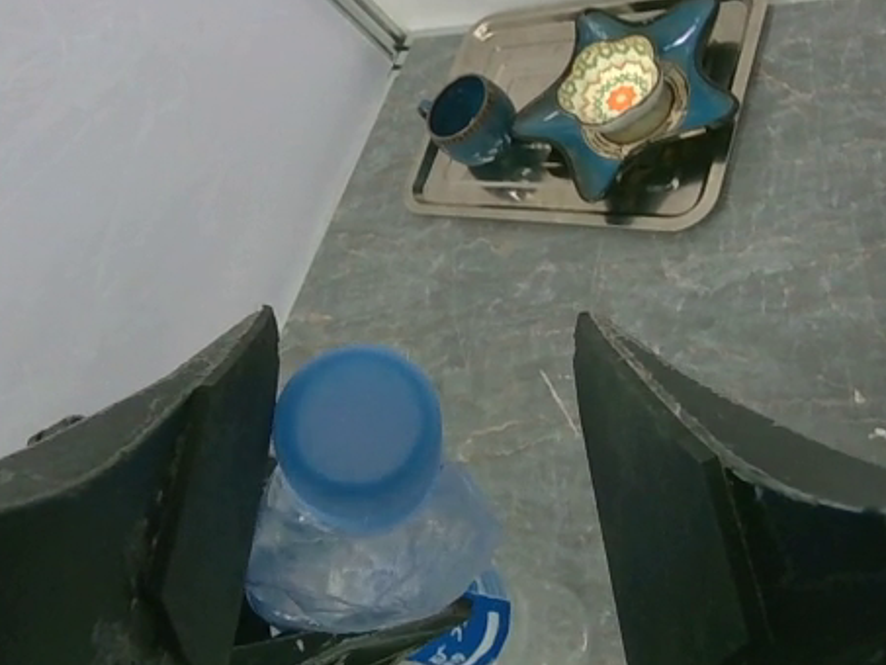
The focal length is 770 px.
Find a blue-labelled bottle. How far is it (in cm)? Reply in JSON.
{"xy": [376, 531], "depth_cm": 14.9}
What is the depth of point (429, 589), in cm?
22.0
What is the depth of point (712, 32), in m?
0.69
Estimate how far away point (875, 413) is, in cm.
48.3
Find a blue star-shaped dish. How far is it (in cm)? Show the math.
Location: (677, 36)
Edge pixels: (537, 140), (709, 34)
Size in pixels = sqrt((709 - 537)^2 + (140 - 34)^2) = 202 px
Real size: about 17.5 cm
Distance = focal length * real size / size in pixels = 770 * 17.5 / 202 = 66.7 cm
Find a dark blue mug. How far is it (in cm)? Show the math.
Location: (468, 116)
Edge pixels: (447, 84), (498, 158)
Size in pixels = sqrt((498 - 447)^2 + (158 - 84)^2) = 90 px
Real size: about 9.4 cm
Distance = focal length * real size / size in pixels = 770 * 9.4 / 90 = 80.4 cm
